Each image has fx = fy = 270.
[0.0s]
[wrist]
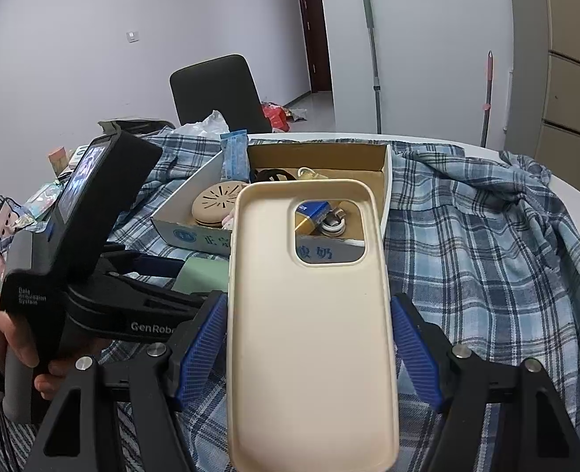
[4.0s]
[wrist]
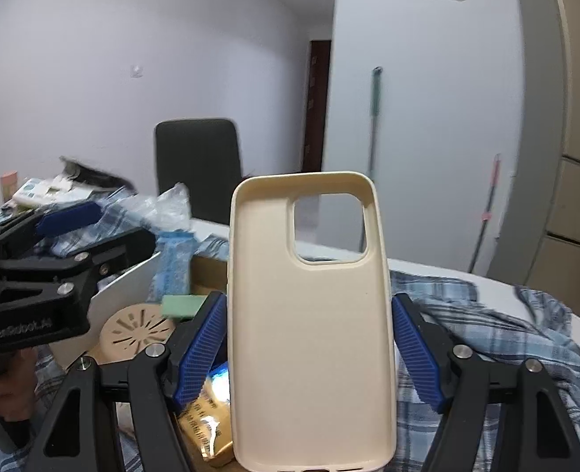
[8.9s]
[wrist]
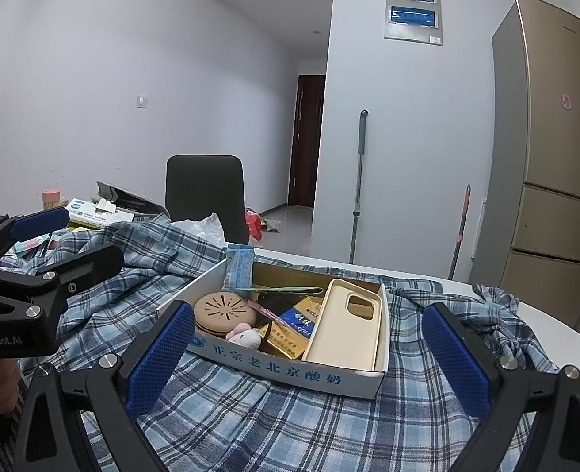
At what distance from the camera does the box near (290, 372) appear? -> 22.6 cm.
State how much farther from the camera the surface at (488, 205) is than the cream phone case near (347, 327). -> 79.7 cm.
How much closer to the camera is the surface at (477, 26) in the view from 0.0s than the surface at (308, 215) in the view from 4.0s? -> 194.6 cm.
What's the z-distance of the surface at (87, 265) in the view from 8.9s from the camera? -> 10.9 cm.
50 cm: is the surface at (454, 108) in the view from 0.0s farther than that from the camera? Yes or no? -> Yes.
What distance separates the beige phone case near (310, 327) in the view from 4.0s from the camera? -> 10.8 cm.
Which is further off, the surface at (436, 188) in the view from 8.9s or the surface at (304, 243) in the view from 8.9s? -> The surface at (304, 243) in the view from 8.9s.
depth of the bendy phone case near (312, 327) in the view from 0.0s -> 10.8 cm.
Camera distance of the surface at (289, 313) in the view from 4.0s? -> 11.2 cm.
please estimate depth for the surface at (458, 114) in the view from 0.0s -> 105.0 cm.
